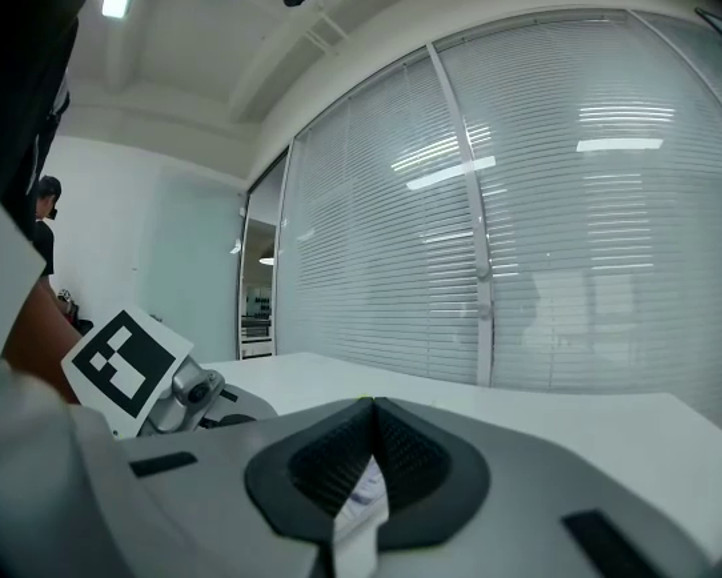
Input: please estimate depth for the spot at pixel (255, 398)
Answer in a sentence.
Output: It's about 15.7 cm away.
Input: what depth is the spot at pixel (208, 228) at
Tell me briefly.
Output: About 175.1 cm.
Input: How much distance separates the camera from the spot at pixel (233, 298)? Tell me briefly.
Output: Approximately 191.1 cm.
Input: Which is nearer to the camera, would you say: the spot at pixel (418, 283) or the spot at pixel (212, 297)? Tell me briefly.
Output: Should be the spot at pixel (418, 283).
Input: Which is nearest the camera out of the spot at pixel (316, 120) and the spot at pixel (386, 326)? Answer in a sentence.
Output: The spot at pixel (386, 326) is closest.
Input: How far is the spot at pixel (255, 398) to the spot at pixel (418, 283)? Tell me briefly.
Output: roughly 53.6 cm
